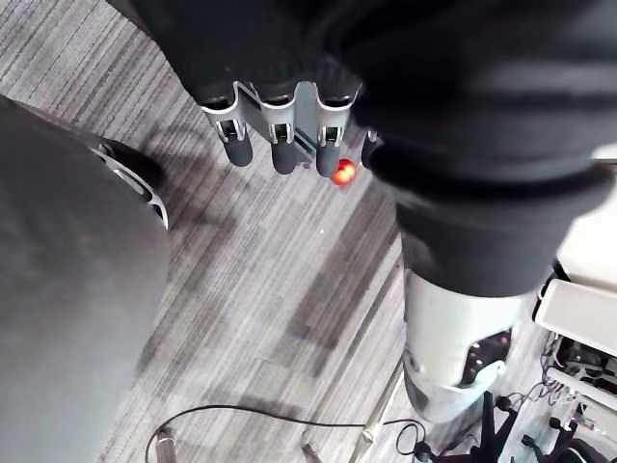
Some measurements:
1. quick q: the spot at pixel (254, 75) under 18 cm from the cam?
Yes
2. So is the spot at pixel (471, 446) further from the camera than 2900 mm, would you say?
No
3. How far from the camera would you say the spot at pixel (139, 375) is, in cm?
61.2 cm
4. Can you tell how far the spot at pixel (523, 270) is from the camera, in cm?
7.5 cm
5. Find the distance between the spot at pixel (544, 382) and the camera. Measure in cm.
145.9 cm
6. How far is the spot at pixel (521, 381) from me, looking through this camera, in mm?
1347 mm
